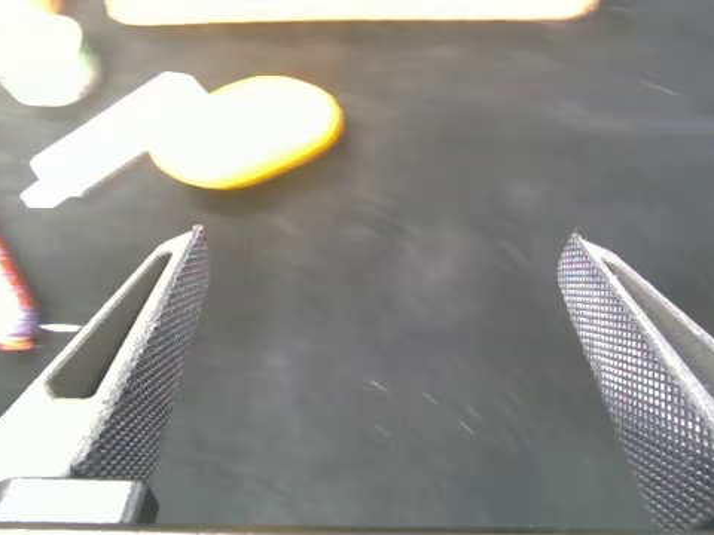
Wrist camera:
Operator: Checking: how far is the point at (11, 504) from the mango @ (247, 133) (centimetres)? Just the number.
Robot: 27.1
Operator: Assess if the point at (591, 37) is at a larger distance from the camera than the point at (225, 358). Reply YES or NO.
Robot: YES.
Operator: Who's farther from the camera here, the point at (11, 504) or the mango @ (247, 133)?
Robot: mango @ (247, 133)
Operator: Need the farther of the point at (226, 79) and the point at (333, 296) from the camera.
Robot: point at (226, 79)
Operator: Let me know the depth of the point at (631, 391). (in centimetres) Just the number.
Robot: 9.4
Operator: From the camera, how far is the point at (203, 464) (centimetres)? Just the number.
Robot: 26.8
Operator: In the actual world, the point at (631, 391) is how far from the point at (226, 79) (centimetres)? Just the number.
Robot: 37.1
